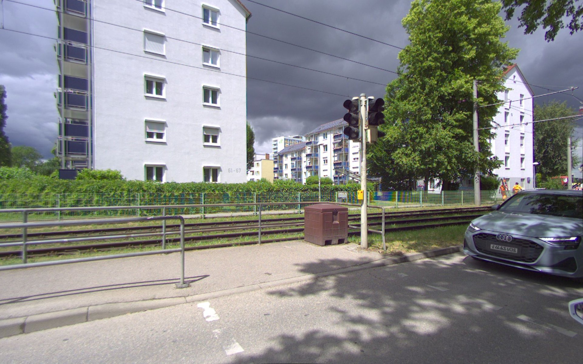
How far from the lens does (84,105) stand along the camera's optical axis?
18.3 meters

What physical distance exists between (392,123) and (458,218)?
16074 mm

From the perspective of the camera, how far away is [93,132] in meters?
17.6

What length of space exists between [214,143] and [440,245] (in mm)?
18189

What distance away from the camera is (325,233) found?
660 centimetres

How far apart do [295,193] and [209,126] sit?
857cm

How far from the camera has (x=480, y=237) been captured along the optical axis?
5819mm

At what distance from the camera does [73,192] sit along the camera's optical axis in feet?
42.3

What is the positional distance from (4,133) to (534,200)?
85.8 meters

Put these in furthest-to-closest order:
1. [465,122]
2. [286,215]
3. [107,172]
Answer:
[465,122]
[107,172]
[286,215]

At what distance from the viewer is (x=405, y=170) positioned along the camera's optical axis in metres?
25.0

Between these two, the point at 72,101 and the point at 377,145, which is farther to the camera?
the point at 377,145

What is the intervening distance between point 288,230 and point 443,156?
57.8 feet

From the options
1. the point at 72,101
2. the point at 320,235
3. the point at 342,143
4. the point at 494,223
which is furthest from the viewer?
the point at 342,143

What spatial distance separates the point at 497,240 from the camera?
5341mm

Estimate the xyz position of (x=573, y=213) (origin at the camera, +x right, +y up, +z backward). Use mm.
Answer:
(5008, -505, -5358)

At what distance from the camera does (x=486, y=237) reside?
5652mm

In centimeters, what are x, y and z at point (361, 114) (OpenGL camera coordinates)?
(143, 142, -631)

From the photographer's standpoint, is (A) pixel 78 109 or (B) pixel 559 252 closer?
(B) pixel 559 252

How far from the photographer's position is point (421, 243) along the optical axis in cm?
657

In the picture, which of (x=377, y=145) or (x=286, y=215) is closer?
(x=286, y=215)

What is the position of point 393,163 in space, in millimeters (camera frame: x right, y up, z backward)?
(8217, 1643, -24677)

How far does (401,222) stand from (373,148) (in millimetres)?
14329
